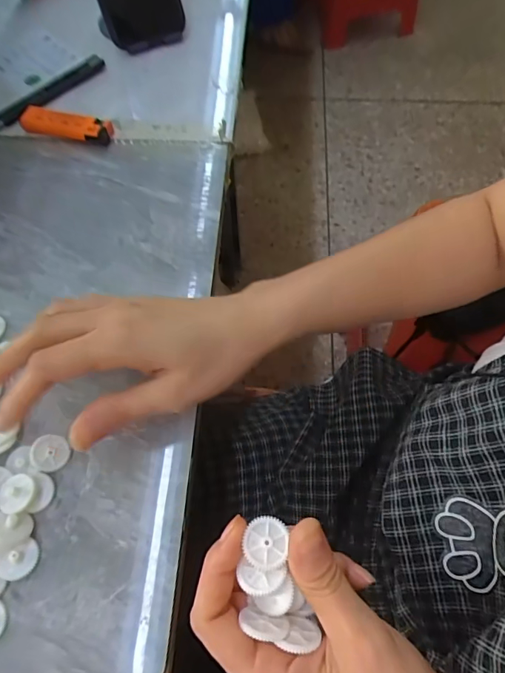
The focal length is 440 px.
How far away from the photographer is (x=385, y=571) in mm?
311

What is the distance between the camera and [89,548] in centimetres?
24.7

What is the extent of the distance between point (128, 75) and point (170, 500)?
0.43 m

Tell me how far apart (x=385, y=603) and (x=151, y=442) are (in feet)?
0.66

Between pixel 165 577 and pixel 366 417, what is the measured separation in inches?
7.87

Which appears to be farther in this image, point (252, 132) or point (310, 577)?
point (252, 132)

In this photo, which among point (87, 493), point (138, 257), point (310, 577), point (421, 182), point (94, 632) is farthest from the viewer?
point (421, 182)

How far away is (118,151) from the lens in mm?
398

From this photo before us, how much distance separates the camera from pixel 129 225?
1.166ft

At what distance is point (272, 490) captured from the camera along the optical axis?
0.35 m

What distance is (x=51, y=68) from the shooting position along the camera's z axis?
45.3 centimetres

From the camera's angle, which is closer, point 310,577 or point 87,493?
point 310,577

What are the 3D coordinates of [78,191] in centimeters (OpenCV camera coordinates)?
(-14.7, -12.3, 37.4)

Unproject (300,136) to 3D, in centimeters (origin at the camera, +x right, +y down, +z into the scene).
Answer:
(17.3, -72.6, 160.3)

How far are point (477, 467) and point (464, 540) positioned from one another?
0.04 metres

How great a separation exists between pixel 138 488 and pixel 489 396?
201mm

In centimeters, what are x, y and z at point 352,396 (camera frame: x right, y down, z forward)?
(8.7, 5.3, 38.6)

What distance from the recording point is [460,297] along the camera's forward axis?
342 millimetres

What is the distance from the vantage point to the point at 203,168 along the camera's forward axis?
0.38m

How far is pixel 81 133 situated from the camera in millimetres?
397

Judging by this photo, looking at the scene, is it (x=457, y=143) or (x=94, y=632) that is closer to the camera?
(x=94, y=632)

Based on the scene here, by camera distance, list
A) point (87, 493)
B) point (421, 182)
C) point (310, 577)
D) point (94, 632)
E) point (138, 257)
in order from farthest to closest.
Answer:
point (421, 182) > point (138, 257) > point (87, 493) > point (94, 632) > point (310, 577)

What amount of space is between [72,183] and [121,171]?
0.137 ft
